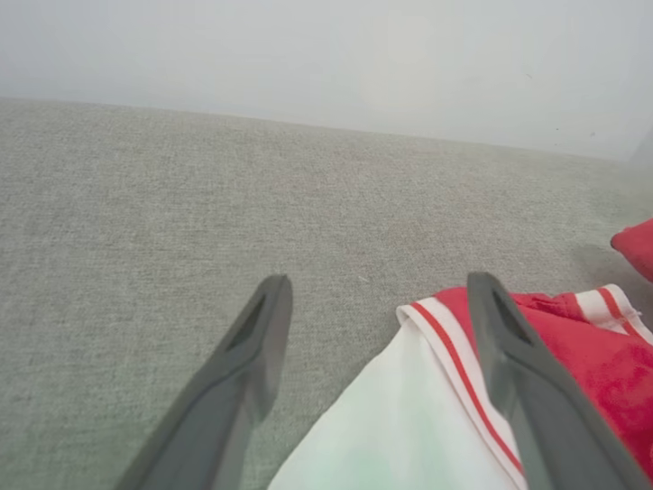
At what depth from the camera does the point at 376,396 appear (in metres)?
0.159

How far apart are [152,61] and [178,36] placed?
3.7 cm

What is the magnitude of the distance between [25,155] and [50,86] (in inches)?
10.14

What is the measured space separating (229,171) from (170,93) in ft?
0.856

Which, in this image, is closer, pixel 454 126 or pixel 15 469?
pixel 15 469

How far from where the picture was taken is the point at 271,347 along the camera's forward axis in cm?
8.7

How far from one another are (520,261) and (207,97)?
1.236 feet

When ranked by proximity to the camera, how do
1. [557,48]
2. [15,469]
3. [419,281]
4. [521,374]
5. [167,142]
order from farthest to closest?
[557,48]
[167,142]
[419,281]
[15,469]
[521,374]

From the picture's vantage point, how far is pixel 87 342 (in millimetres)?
164

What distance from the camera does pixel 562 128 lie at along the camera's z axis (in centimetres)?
57.3

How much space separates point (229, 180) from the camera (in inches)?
9.76

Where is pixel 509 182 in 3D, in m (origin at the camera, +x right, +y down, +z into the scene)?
(0.127, -0.043, 0.296)

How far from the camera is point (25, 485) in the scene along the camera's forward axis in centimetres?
13.1

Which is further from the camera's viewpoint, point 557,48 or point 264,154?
point 557,48

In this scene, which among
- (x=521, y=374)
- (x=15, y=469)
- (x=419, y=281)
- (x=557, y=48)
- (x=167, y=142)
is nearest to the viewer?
(x=521, y=374)

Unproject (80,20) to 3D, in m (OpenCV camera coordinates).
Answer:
(-0.223, -0.204, 0.410)

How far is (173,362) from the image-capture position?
0.162 m

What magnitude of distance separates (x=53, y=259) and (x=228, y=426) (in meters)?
0.152

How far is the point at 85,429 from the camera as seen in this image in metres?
0.143

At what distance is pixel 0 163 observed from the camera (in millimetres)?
234

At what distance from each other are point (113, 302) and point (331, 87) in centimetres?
37.7

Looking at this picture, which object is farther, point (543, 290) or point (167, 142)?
point (167, 142)

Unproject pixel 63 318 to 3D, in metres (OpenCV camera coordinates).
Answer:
(-0.093, 0.026, 0.170)
